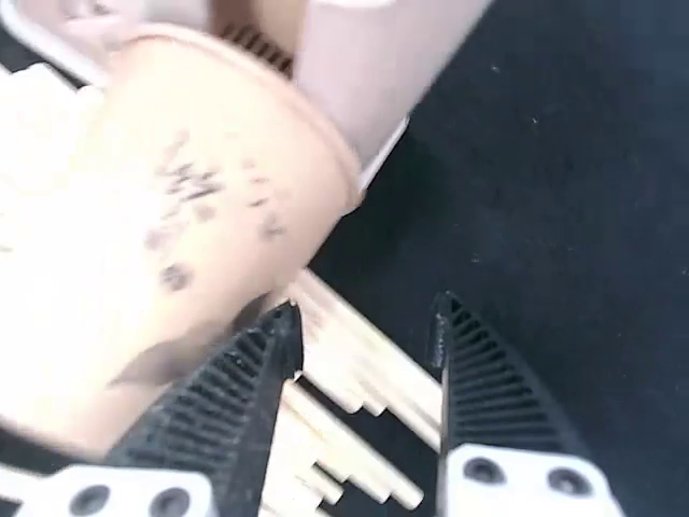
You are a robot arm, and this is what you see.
Operator: Depth of the spot at pixel column 183, row 489 from the viewer?
[A] 7.5 centimetres [B] 3.7 centimetres [C] 0.9 centimetres [D] 1.9 centimetres
Robot: A
Operator: What's the camera depth reading for the spot at pixel column 643, row 237?
[A] 41.3 centimetres [B] 20.6 centimetres
Robot: B
Operator: What's the range from the camera to the spot at pixel column 396, row 459?
[A] 16.7 centimetres [B] 9.6 centimetres
Robot: A
Operator: Checking: how far is the spot at pixel column 630, row 422 from my camera right now?
[A] 40.2 centimetres [B] 85.9 centimetres [C] 18.8 centimetres
Robot: C
Operator: What's the 3D distance the spot at pixel column 643, row 237 to the spot at pixel column 591, row 252?
[A] 2.6 centimetres [B] 5.5 centimetres
Robot: A
Operator: depth of the spot at pixel column 476, row 106
[A] 20.3 centimetres [B] 12.7 centimetres
Robot: A
